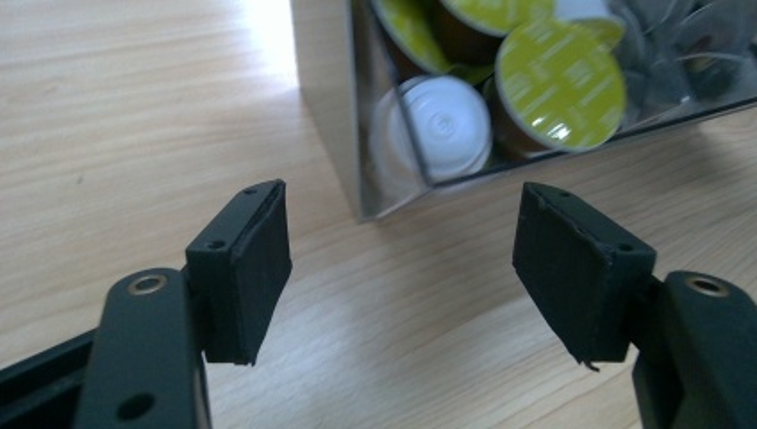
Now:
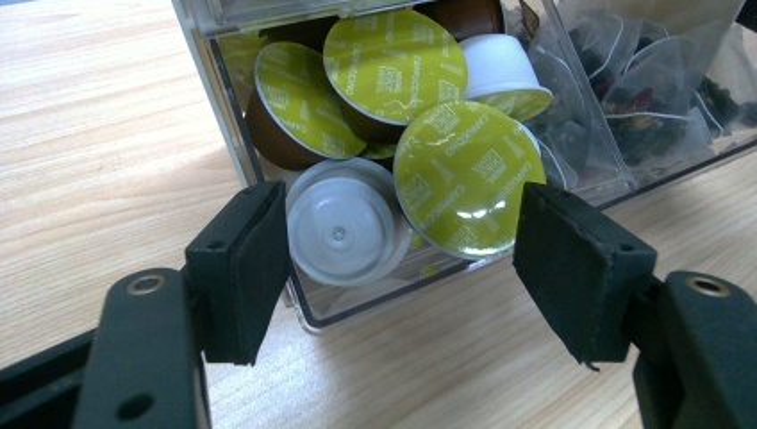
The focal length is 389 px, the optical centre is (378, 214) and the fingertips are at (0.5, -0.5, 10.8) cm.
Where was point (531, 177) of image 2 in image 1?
[611, 89]
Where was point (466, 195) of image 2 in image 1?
[558, 95]
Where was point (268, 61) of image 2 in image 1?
out of view
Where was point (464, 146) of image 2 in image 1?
[555, 56]
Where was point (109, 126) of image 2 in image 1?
[185, 65]
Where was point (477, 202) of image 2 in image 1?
[567, 102]
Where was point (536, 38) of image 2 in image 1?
out of view
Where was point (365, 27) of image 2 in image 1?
out of view
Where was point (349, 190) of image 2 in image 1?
[450, 89]
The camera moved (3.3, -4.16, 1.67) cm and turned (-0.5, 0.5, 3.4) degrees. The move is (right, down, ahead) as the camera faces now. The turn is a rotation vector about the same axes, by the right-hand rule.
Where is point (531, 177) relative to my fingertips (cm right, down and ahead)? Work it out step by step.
Same point in image 1: (611, 89)
Lens distortion: small
Without the rotation = (611, 89) rotated by (0.5, -0.5, -3.4) degrees = (599, 72)
Shift in y = 72 - 177 = -105 px
Pixels from centre = 72 - 214 = -142 px
Depth = (focal length * move down - pixels from centre * move ahead) / shift = (389 * (-4.16) - (-142) * 1.67) / (-105) = (-1618.24 - (-237.14)) / (-105) = -1381.1 / (-105) = 13.2 cm
Right of the camera = (x - centre x) * depth / focal length = (531 - 378) * 13.2 / 389 = 5.2 cm
Down from the camera = (y - centre y) * depth / focal length = (177 - 214) * 13.2 / 389 = -1.3 cm
From the fingertips = (right, down, depth) - fingertips = (5.2, -1.3, 13.2) - (0.5, -0.5, 10.8) = (4.7, -0.8, 2.4) cm
Between the fingers? no
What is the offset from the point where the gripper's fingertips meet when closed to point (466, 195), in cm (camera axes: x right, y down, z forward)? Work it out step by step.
Same point in image 1: (558, 95)
Lens distortion: small
Without the rotation = (558, 95) rotated by (0.5, -0.5, -3.4) degrees = (547, 81)
Shift in y = 81 - 195 = -114 px
Pixels from centre = 81 - 214 = -133 px
Depth = (focal length * move down - pixels from centre * move ahead) / shift = (389 * (-4.16) - (-133) * 1.67) / (-114) = (-1618.24 - (-222.11)) / (-114) = -1396.13 / (-114) = 12.2 cm
Right of the camera = (x - centre x) * depth / focal length = (466 - 378) * 12.2 / 389 = 2.8 cm
Down from the camera = (y - centre y) * depth / focal length = (195 - 214) * 12.2 / 389 = -0.6 cm
From the fingertips = (right, down, depth) - fingertips = (2.8, -0.6, 12.2) - (0.5, -0.5, 10.8) = (2.3, -0.1, 1.4) cm
Between the fingers? no
